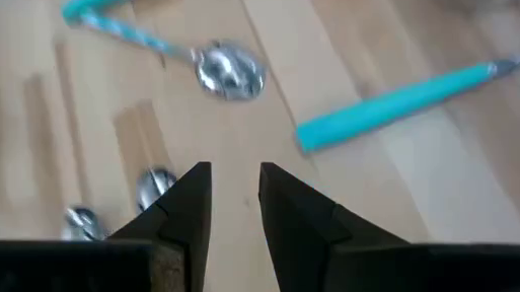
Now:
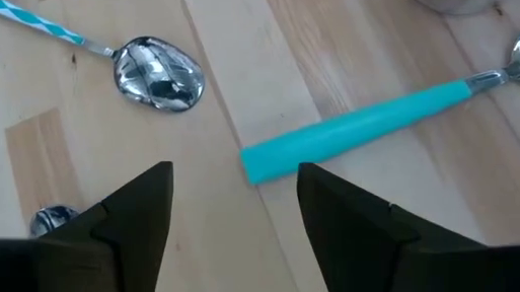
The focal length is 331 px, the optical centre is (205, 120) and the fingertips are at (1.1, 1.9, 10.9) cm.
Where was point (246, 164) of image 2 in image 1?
[300, 138]
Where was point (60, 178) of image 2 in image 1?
[155, 154]
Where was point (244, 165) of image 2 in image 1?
[298, 138]
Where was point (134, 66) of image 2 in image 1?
[210, 66]
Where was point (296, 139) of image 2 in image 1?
[339, 117]
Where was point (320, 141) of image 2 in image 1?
[360, 118]
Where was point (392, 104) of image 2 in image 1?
[420, 86]
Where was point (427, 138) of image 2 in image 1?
[454, 112]
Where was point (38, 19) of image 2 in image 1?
[136, 35]
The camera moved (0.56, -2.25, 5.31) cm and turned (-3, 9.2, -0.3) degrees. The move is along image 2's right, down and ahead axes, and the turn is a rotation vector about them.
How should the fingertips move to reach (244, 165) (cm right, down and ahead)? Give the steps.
In image 1: (298, 138)
Lens distortion: small
Corrected for the turn = (298, 138) rotated by (3, -9.2, 0.3) degrees = (243, 121)
Disparity in y = 121 - 165 = -44 px
Pixels from centre = 121 - 120 = 1 px
Depth = (focal length · move down - pixels from centre · move ahead) / disparity = (331 · (-2.25) - 1 · 5.31) / (-44) = (-744.75 - 5.31) / (-44) = -750.06 / (-44) = 17.0 cm
Right of the camera = (x - centre x) · depth / focal length = (244 - 205) · 17.0 / 331 = 2.0 cm
Down from the camera = (y - centre y) · depth / focal length = (165 - 120) · 17.0 / 331 = 2.3 cm
Offset = (right, down, depth) - fingertips = (2.0, 2.3, 17.0) - (1.1, 1.9, 10.9) = (0.9, 0.4, 6.1) cm
Would closing now pinch that exact spot? no
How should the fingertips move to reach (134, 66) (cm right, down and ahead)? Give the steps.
In image 1: (210, 66)
Lens distortion: small
Corrected for the turn = (210, 66) rotated by (3, -9.2, 0.3) degrees = (157, 47)
Disparity in x = 157 - 134 = 23 px
Pixels from centre = 157 - 205 = -48 px
Depth = (focal length · move right - pixels from centre · move ahead) / disparity = (331 · 0.56 - (-48) · 5.31) / 23 = (185.36 - (-254.88)) / 23 = 440.24 / 23 = 19.1 cm
Right of the camera = (x - centre x) · depth / focal length = (134 - 205) · 19.1 / 331 = -4.1 cm
Down from the camera = (y - centre y) · depth / focal length = (66 - 120) · 19.1 / 331 = -3.1 cm
Offset = (right, down, depth) - fingertips = (-4.1, -3.1, 19.1) - (1.1, 1.9, 10.9) = (-5.2, -5.0, 8.2) cm
Would closing now pinch that exact spot? no
